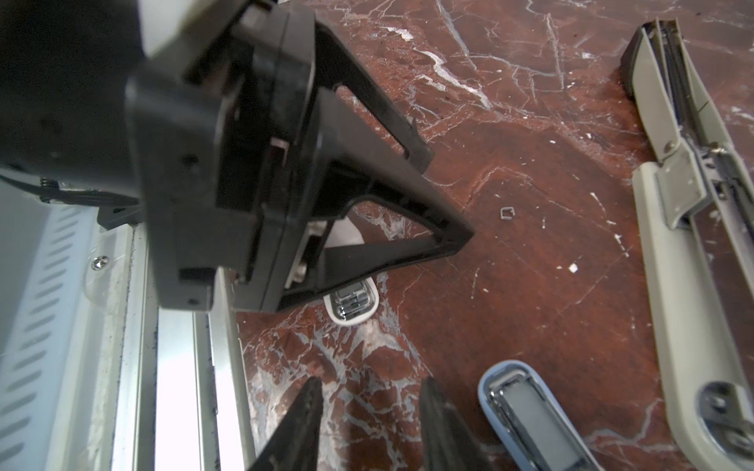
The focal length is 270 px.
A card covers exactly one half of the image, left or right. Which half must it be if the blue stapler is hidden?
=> Right.
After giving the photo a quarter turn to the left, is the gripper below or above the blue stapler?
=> Below.
